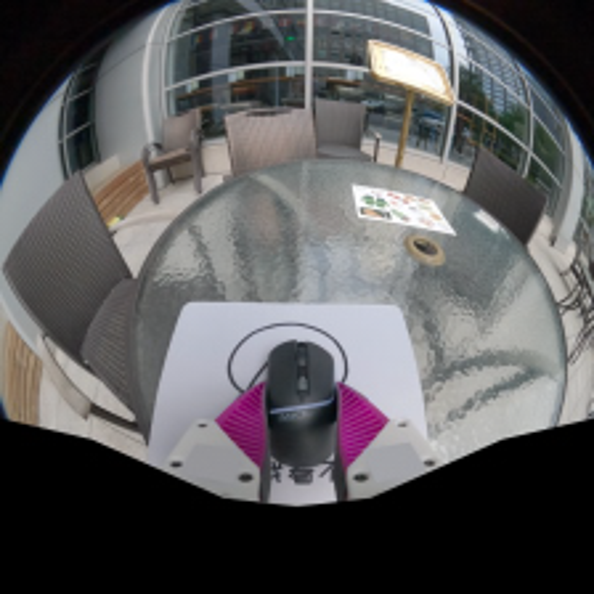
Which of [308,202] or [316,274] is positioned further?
[308,202]

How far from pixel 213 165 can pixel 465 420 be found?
3.176m

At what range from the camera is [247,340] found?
0.238 metres

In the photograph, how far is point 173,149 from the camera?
204.9 centimetres

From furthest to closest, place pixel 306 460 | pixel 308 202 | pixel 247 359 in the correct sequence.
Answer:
1. pixel 308 202
2. pixel 247 359
3. pixel 306 460

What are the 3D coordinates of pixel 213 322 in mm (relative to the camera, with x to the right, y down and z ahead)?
(-96, 30, 252)

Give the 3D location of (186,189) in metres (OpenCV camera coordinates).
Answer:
(-1.307, -1.262, 2.308)

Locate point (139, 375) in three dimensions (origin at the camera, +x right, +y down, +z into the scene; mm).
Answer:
(-179, 89, 205)

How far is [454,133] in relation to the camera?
1.923 metres

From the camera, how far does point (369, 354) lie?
0.746ft

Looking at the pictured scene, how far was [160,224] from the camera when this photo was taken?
1.861m

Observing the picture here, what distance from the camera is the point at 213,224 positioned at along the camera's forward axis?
1.258ft

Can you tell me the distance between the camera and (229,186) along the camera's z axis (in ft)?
1.591

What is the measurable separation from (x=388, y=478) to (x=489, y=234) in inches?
23.63

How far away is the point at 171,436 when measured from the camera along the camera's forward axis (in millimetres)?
167

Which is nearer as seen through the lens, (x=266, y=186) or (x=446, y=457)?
(x=446, y=457)

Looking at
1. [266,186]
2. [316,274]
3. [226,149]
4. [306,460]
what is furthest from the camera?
[226,149]

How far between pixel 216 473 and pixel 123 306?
88.3 cm

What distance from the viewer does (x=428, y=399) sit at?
0.192 m

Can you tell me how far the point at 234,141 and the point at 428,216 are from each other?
1035 millimetres

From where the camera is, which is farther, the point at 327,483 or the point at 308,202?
the point at 308,202

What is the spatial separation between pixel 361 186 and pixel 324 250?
0.869 ft

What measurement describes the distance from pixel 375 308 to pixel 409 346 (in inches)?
2.40
